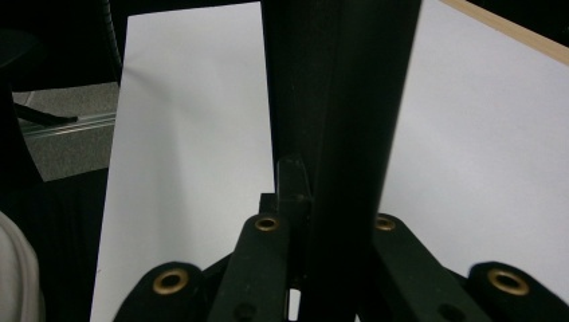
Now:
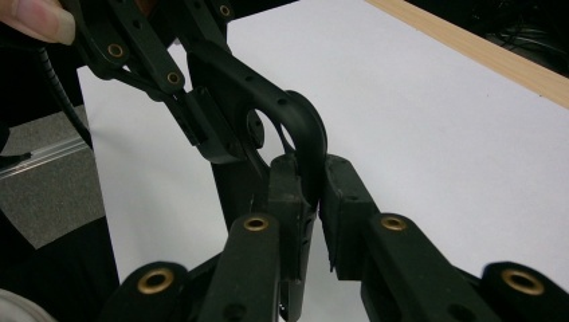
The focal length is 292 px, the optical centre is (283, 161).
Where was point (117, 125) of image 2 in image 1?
[152, 67]
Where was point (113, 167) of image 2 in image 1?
[136, 102]
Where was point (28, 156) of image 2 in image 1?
[75, 120]
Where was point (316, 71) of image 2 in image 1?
hidden
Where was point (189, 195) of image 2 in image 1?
[208, 141]
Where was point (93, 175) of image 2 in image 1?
hidden
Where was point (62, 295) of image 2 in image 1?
[51, 230]
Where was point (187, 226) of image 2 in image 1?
[196, 171]
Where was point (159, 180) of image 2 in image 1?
[179, 122]
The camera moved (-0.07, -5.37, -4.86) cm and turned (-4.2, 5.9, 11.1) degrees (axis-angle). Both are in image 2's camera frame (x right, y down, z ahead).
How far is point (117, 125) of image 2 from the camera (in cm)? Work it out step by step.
Match in image 1: (152, 67)
Lens distortion: small
Corrected for the turn = (152, 67) rotated by (4.2, -5.9, -11.1) degrees = (91, 69)
Shift in y = 69 - 125 = -56 px
Pixels from centre = 69 - 161 = -92 px
Depth = (focal length · move down - pixels from centre · move ahead) / shift = (292 · (-5.37) - (-92) · (-4.86)) / (-56) = (-1568.04 - 447.12) / (-56) = -2015.16 / (-56) = 36.0 cm
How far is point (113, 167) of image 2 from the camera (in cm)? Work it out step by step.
Match in image 1: (136, 102)
Lens distortion: small
Corrected for the turn = (136, 102) rotated by (4.2, -5.9, -11.1) degrees = (82, 110)
Shift in y = 110 - 167 = -57 px
Pixels from centre = 110 - 161 = -51 px
Depth = (focal length · move down - pixels from centre · move ahead) / shift = (292 · (-5.37) - (-51) · (-4.86)) / (-57) = (-1568.04 - 247.86) / (-57) = -1815.9 / (-57) = 31.9 cm
